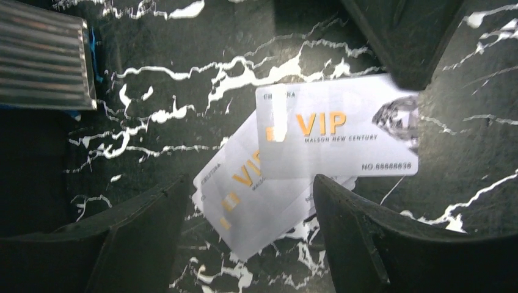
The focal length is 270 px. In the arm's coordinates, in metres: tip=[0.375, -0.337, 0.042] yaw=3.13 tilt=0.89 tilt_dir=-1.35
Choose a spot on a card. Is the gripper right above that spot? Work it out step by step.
Card: at (337, 125)
Spot straight below the gripper: (255, 177)
Gap right in the picture: about 0.047 m
Gap up in the picture: about 0.032 m
Picture right, in the arm's axes = (cos(yaw), sin(yaw)) = (cos(3.13), sin(3.13)) = (-1.000, 0.012)
Picture up, in the arm's axes = (-sin(yaw), cos(yaw)) = (-0.012, -1.000)
Move = gap right * picture right + gap up * picture up = 0.047 * (-1.000, 0.012) + 0.032 * (-0.012, -1.000) = (-0.047, -0.031) m
Goal = tip + move = (0.375, -0.337) + (-0.047, -0.031) = (0.328, -0.368) m
Length of the move = sqrt((-0.047)^2 + (-0.031)^2) = 0.056 m
Lined up (within 0.02 m)? 0.056 >= 0.02, so no
